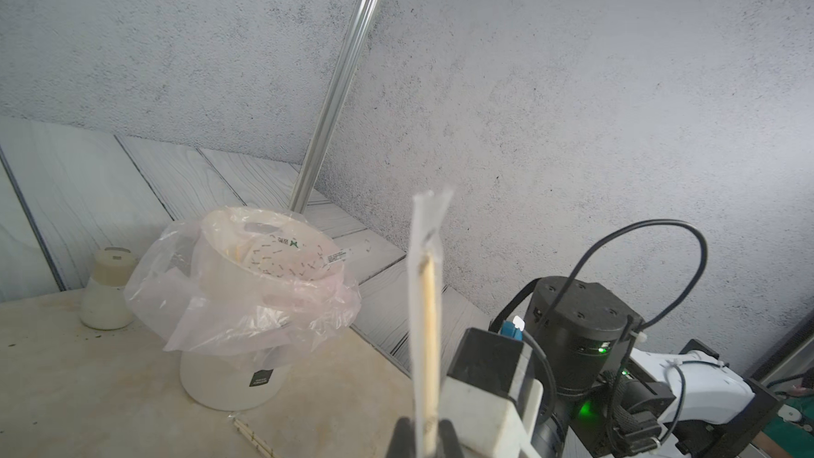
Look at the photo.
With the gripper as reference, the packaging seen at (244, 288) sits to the left.
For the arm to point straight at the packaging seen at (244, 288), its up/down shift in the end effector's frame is 11.0 cm down.
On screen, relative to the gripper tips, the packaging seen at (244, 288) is higher.
